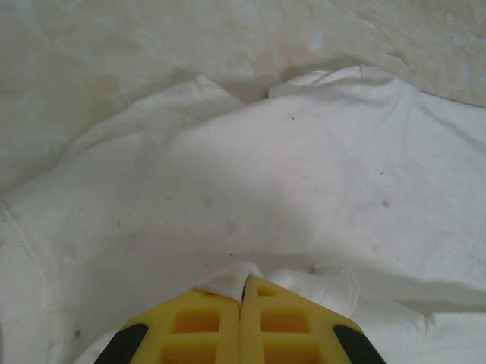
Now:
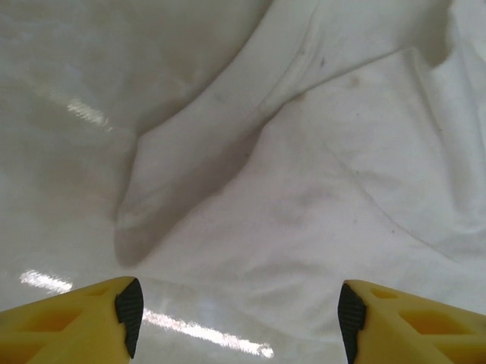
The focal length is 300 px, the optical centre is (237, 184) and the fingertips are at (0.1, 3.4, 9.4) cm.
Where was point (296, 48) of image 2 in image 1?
[45, 345]
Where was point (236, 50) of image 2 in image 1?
out of view
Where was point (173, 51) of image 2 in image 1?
out of view
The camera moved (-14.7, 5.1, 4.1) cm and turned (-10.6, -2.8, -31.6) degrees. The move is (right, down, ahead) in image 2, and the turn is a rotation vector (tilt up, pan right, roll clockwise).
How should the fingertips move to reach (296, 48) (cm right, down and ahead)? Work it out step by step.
Same point in image 1: (45, 345)
Lens distortion: small
With the camera's turn undone = (45, 345) rotated by (10.6, 2.8, 31.6) degrees = (35, 170)
Shift in x = 35 - 296 = -261 px
Pixels from centre = 35 - 237 = -202 px
Depth = (focal length * move right - pixels from centre * move ahead) / shift = (300 * (-14.7) - (-202) * 4.1) / (-261) = (-4410 - (-828.2)) / (-261) = -3581.8 / (-261) = 13.7 cm
Right of the camera = (x - centre x) * depth / focal length = (296 - 237) * 13.7 / 300 = 2.7 cm
Down from the camera = (y - centre y) * depth / focal length = (48 - 184) * 13.7 / 300 = -6.2 cm
Offset = (right, down, depth) - fingertips = (2.7, -6.2, 13.7) - (0.1, 3.4, 9.4) = (2.6, -9.6, 4.3) cm
Between the fingers? no
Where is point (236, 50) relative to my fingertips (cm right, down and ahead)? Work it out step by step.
Same point in image 1: out of view, so can't triangulate
Depth ≈ 13.1 cm
Right of the camera = (x - centre x) * depth / focal length = (236 - 237) * 13.1 / 300 = 0.0 cm
Down from the camera = (y - centre y) * depth / focal length = (50 - 184) * 13.1 / 300 = -5.9 cm
Offset = (right, down, depth) - fingertips = (0.0, -5.9, 13.1) - (0.1, 3.4, 9.4) = (-0.1, -9.3, 3.7) cm
Between the fingers? no
